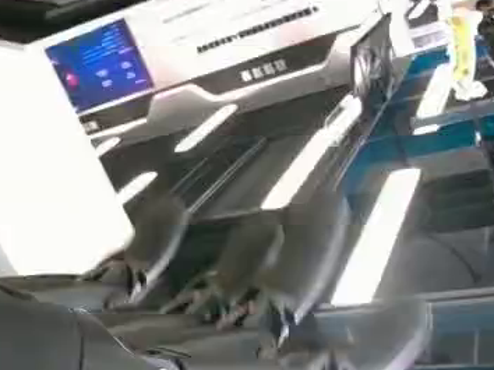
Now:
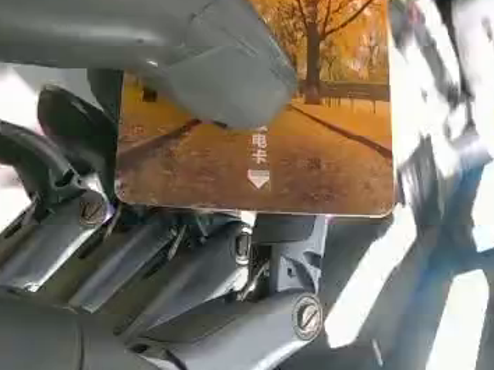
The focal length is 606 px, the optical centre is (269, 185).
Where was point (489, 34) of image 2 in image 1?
out of view
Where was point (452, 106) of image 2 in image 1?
out of view
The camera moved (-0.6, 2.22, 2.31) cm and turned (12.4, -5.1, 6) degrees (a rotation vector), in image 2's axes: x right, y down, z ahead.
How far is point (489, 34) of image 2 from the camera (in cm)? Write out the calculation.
In image 1: out of view, so can't triangulate
Estimated depth ≈ 176.9 cm
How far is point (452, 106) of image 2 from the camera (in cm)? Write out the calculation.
In image 1: out of view, so can't triangulate
Estimated depth ≈ 203.6 cm
